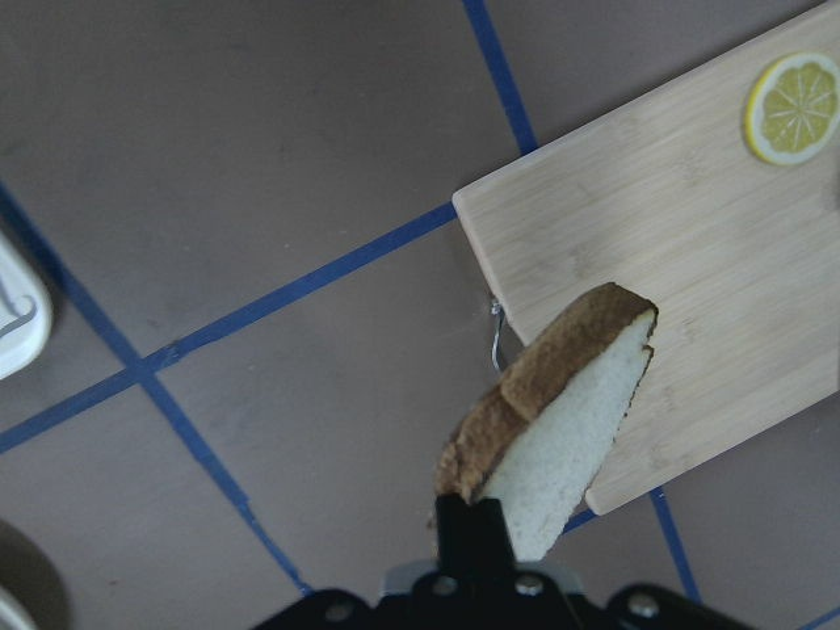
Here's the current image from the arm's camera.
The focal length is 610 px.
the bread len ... 70 mm
